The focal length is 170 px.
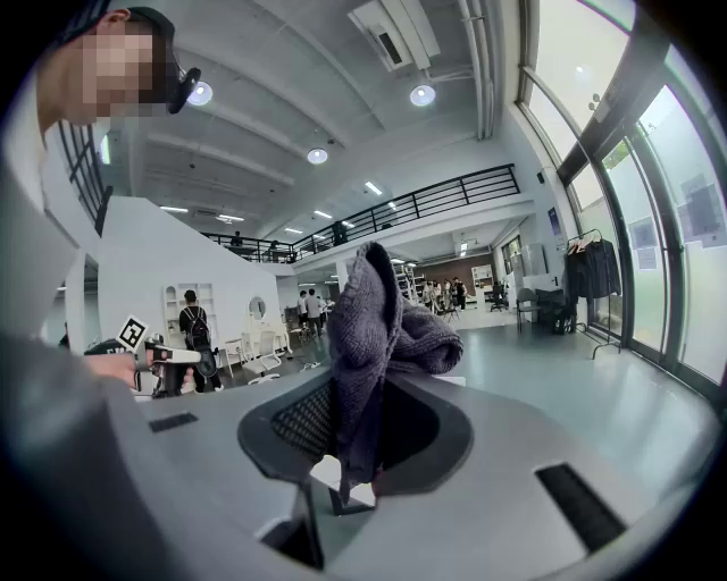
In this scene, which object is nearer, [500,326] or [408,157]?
[500,326]

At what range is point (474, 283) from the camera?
236.39 inches

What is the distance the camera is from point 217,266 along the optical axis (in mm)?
3087

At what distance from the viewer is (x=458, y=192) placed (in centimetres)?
361.5

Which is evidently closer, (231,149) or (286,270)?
(231,149)

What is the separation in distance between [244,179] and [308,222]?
12.716 ft

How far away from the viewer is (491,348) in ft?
7.650

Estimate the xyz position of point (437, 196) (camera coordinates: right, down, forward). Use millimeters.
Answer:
(1967, -2266, 3893)

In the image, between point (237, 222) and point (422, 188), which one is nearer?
point (422, 188)

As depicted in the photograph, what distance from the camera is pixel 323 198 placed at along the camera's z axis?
5.891m

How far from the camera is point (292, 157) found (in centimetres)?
485.7

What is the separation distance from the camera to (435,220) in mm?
3698

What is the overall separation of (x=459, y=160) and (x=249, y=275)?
6163 mm

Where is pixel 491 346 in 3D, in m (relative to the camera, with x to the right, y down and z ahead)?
(2.233, 1.064, 2.428)

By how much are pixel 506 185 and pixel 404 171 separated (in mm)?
2728

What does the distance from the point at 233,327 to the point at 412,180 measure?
5863 millimetres

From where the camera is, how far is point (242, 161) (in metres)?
4.230
